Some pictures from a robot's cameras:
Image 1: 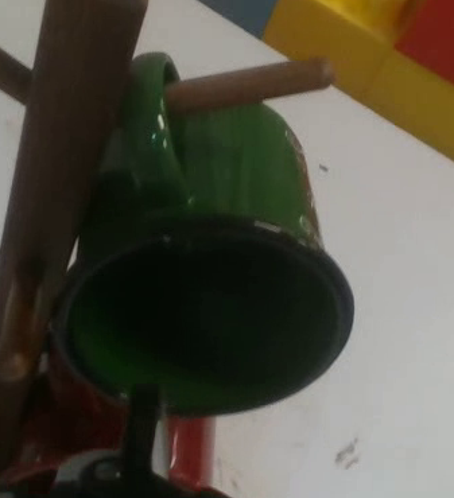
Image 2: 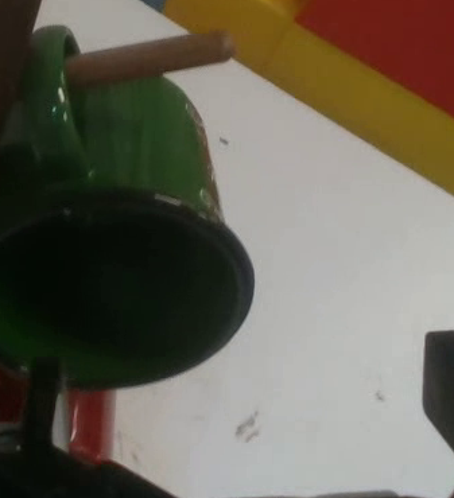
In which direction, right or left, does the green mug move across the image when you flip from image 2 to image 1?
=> Right
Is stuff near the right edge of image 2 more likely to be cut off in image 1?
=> Yes
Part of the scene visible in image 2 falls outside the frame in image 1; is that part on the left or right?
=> Right
